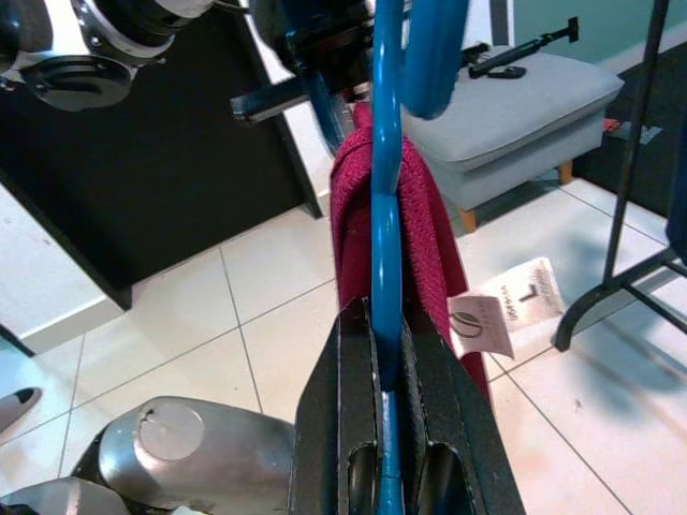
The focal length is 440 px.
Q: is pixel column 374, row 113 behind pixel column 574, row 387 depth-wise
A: No
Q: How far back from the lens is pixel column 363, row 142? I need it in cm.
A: The depth is 10.4 centimeters.
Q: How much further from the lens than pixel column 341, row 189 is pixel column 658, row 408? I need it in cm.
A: By about 73.4 centimeters.
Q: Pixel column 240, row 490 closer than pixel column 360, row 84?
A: No
